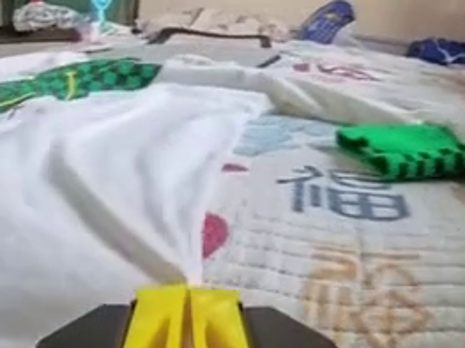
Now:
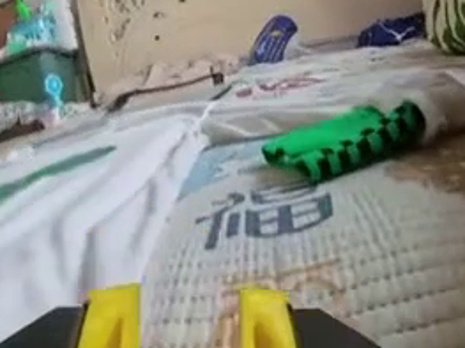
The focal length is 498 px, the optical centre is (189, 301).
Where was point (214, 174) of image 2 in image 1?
[284, 140]
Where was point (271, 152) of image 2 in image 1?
[349, 139]
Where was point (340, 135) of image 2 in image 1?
[419, 145]
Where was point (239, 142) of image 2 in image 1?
[306, 117]
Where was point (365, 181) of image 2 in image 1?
[434, 193]
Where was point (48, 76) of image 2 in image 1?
out of view
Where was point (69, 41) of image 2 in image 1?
out of view
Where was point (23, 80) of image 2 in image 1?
out of view
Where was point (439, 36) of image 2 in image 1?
out of view
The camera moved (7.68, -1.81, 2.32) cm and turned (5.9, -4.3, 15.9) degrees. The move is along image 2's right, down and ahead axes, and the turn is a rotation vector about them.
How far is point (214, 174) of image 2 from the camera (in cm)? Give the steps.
Same point in image 1: (284, 140)
Lens distortion: too large to triangulate
Depth by eye ≈ 52.0 cm
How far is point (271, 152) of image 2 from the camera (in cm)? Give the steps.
Same point in image 1: (349, 139)
Lens distortion: too large to triangulate
Depth by eye ≈ 47.2 cm
